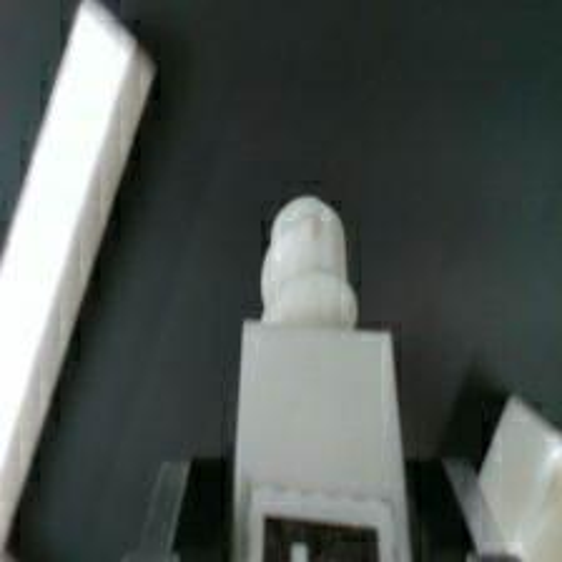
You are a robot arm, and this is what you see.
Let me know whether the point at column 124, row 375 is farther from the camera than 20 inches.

No.

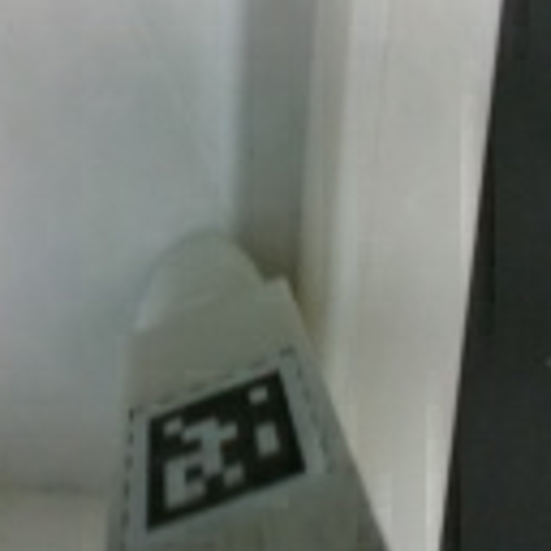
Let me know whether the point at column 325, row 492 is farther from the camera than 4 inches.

No.

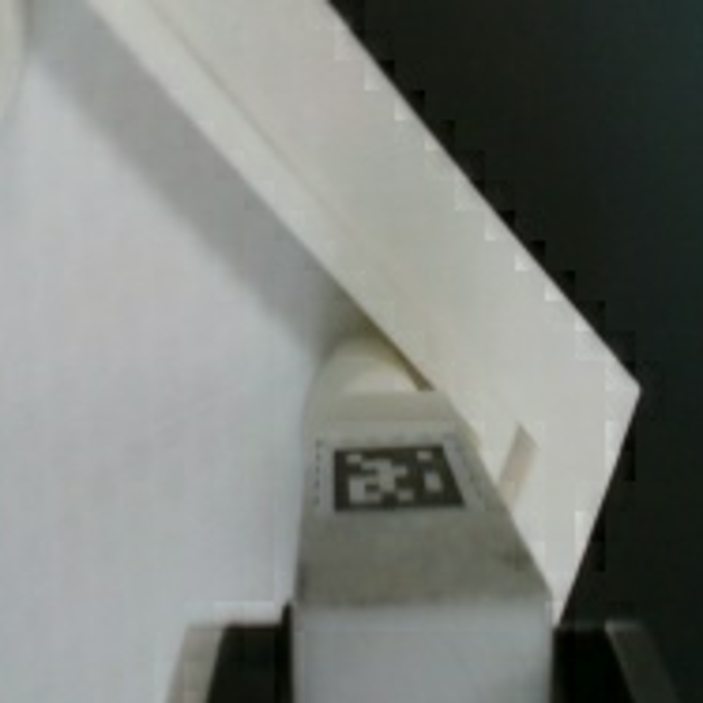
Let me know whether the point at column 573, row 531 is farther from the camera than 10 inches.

No.

